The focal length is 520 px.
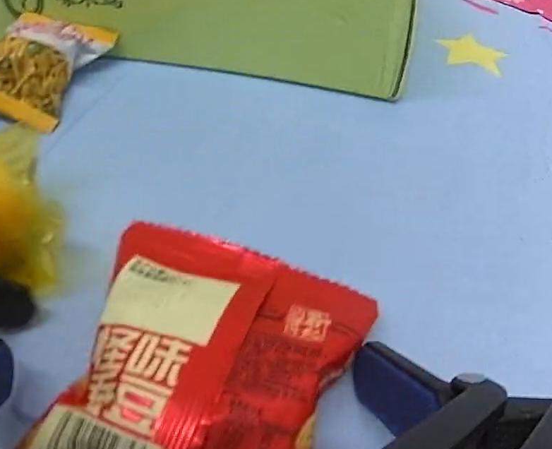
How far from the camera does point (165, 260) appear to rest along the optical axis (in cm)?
14.3

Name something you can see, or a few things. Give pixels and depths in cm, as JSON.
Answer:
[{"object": "red packet", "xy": [208, 370], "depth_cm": 11.4}]

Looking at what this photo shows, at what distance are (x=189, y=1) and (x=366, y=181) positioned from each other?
13.1cm

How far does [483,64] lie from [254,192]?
18.5 cm

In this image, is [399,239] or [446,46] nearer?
[399,239]

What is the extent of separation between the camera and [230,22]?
0.258m

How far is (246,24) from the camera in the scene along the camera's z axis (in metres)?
0.255

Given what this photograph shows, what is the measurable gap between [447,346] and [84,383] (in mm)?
116

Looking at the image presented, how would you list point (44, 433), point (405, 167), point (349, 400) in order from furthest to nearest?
1. point (405, 167)
2. point (349, 400)
3. point (44, 433)

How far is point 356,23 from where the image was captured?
0.779 ft

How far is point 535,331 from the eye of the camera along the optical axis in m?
0.172

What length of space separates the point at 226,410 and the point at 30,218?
0.102 meters

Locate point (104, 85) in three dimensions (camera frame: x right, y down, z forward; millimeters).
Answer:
(-94, -78, 275)

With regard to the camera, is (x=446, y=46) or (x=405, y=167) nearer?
(x=405, y=167)

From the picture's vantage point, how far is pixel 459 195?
0.720 feet

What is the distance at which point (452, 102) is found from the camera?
0.269 m

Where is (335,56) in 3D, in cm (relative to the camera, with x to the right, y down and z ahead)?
(3.2, -8.4, 25.5)

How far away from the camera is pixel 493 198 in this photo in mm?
219
